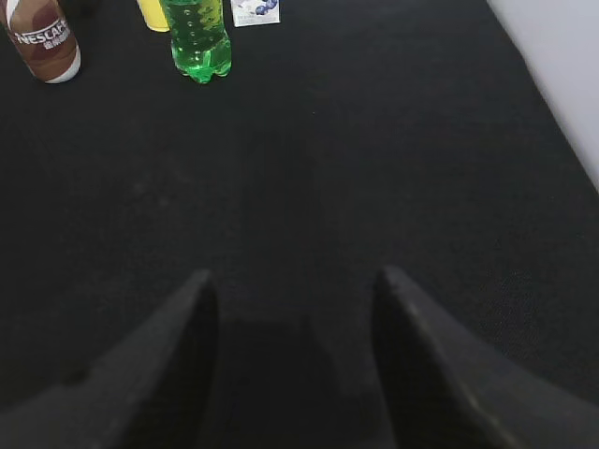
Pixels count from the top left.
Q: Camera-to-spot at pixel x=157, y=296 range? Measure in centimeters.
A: 29.5
